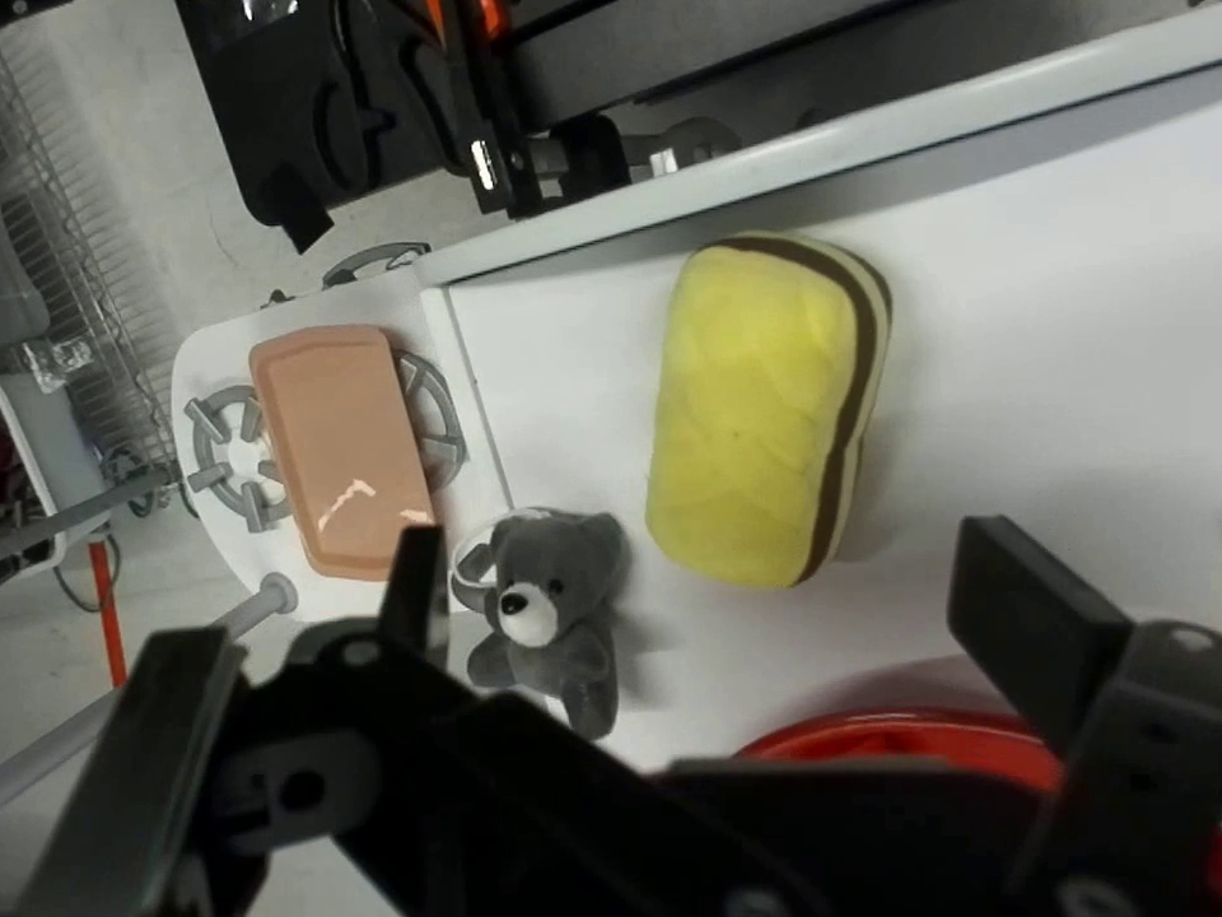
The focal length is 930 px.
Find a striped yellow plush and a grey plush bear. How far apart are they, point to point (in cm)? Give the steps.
Striped yellow plush: at (778, 310), depth ~ 20.7 cm
Grey plush bear: at (558, 555), depth ~ 27.9 cm
Gap in the image plane ~ 7.8 cm
Depth gap = 27.9 - 20.7 = 7.2 cm
Straight-line distance = sqrt(gap in the image plane**2 + depth gap**2) = sqrt(7.8**2 + 7.2**2) = 10.6 cm
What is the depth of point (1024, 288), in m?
0.226
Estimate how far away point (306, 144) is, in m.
0.448
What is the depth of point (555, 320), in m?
0.283
